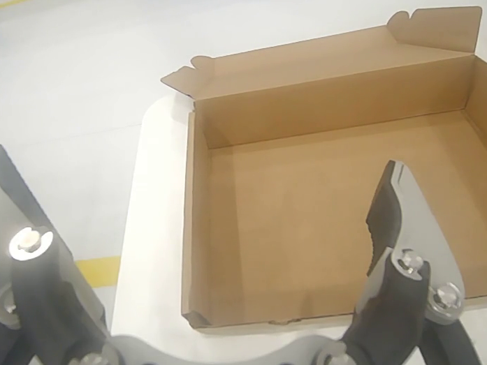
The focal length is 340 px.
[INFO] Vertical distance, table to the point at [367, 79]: 2.1 inches
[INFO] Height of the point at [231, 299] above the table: 0.0 inches
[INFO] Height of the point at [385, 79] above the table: 1.9 inches
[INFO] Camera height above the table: 12.3 inches
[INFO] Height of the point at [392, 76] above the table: 2.1 inches
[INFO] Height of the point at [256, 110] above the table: 1.6 inches
